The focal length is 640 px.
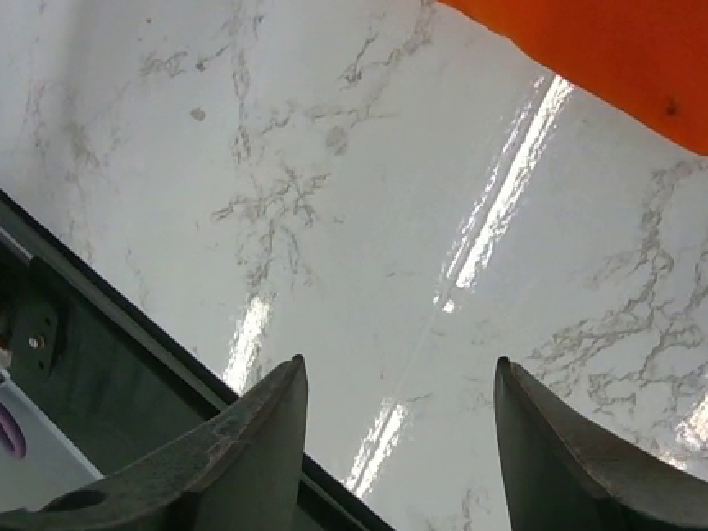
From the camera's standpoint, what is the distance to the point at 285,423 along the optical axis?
0.124m

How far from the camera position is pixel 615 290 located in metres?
0.242

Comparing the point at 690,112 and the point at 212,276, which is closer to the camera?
the point at 690,112

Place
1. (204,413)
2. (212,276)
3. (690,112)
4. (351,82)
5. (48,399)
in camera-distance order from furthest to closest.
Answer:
(48,399), (204,413), (212,276), (351,82), (690,112)

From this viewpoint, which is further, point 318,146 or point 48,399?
point 48,399

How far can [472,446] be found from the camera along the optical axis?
11.59 inches

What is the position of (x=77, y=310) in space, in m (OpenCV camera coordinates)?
(-0.190, 0.032, 0.457)

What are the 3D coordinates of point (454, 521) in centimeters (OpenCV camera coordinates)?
(5.0, 12.7, 30.9)

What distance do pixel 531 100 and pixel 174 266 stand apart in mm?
237

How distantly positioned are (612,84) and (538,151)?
39mm

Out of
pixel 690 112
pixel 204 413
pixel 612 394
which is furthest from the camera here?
pixel 204 413

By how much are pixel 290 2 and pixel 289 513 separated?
248 millimetres

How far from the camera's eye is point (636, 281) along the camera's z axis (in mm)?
236

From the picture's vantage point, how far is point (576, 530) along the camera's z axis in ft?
0.250

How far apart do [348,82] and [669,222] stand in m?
0.151

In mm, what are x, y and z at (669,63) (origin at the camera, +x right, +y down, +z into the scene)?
(103, -66, 202)

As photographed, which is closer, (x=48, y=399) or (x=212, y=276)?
(x=212, y=276)

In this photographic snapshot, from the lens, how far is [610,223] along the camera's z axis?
238 millimetres

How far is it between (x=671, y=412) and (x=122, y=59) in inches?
13.38

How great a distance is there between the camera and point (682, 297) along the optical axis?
0.227 metres

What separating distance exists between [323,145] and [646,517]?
0.876 feet

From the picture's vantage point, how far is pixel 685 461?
23.8 cm

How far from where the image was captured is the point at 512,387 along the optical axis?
12.3 centimetres
